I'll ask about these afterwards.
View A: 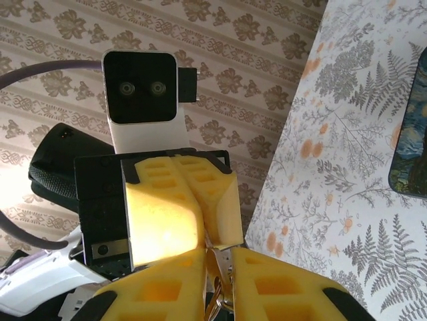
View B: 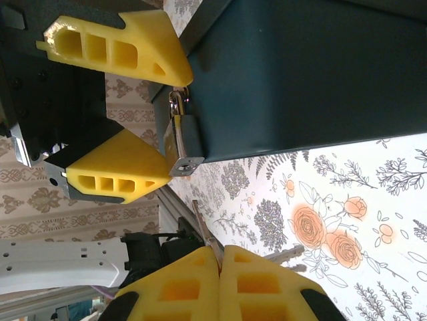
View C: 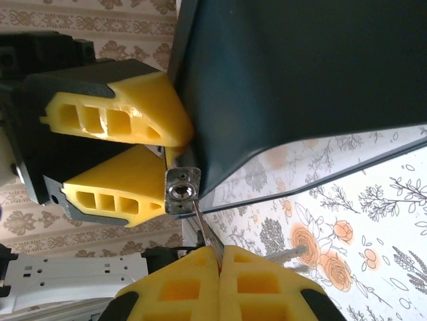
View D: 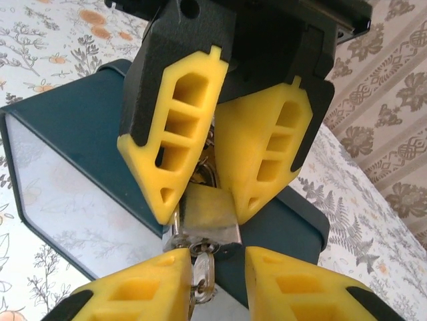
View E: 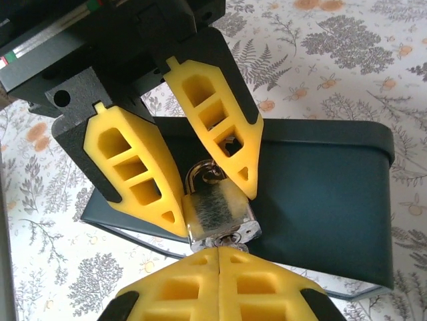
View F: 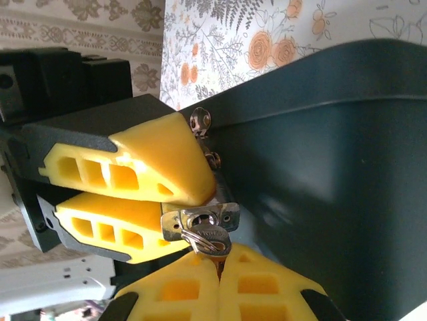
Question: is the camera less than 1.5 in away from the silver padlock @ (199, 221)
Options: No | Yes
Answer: No

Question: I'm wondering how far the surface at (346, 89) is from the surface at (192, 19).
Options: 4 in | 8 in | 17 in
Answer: 17 in

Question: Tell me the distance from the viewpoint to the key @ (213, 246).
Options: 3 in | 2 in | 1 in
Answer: 3 in

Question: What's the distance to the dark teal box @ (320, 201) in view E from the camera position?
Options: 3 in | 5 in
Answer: 5 in

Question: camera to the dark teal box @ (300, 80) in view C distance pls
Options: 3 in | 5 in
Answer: 3 in

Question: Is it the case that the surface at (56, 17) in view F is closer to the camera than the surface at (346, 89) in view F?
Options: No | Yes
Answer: No

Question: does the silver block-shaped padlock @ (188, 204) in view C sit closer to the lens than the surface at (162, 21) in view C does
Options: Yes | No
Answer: Yes

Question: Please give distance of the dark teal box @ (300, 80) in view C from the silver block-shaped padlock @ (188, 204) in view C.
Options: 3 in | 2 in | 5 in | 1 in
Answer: 3 in

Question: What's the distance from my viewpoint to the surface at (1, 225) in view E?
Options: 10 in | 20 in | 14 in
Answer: 14 in

